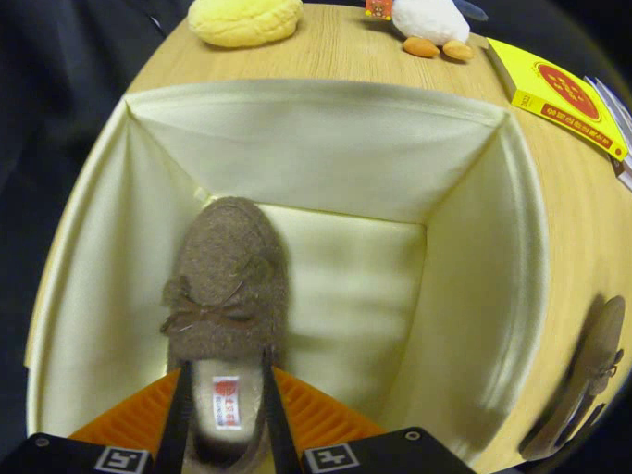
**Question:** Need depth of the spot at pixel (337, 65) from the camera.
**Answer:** about 33.5 centimeters

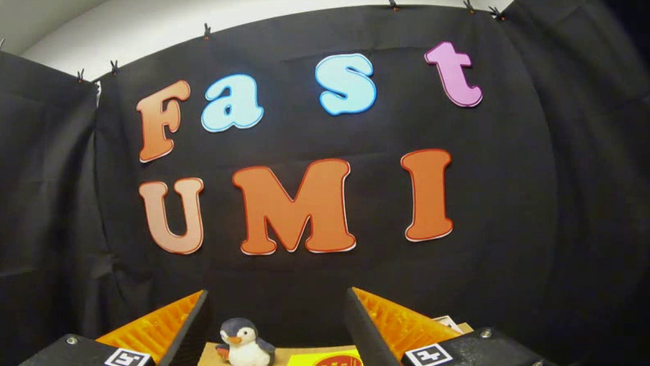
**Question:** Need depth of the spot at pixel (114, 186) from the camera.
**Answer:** about 88.4 centimeters

